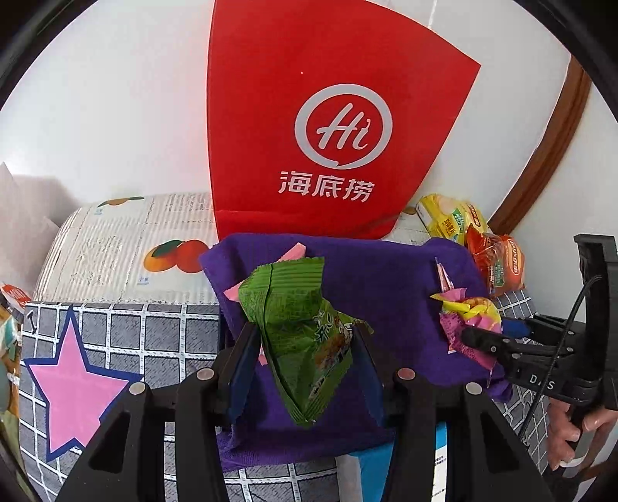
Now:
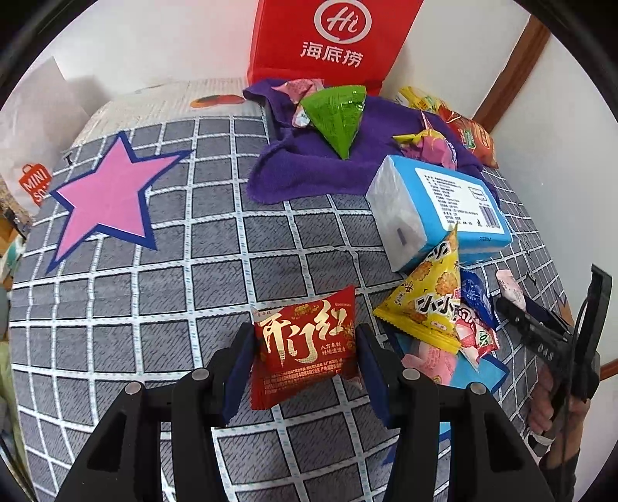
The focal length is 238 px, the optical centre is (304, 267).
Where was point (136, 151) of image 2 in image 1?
[88, 353]
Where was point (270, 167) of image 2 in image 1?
hidden
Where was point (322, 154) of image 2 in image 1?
hidden
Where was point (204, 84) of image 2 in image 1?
[169, 207]
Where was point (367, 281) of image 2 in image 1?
out of view
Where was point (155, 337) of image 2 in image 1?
out of view
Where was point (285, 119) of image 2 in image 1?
hidden
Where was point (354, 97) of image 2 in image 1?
hidden
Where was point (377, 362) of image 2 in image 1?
on the gripper
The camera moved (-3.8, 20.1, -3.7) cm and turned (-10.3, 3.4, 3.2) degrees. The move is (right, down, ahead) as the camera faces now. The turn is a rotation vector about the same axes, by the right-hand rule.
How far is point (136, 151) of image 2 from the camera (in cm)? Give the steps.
Same point in image 1: (88, 353)
Lens distortion: too large to triangulate
Depth by eye: about 19.2 cm
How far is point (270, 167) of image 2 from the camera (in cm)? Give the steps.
Same point in image 1: hidden, so can't triangulate
Depth by eye: about 18.0 cm
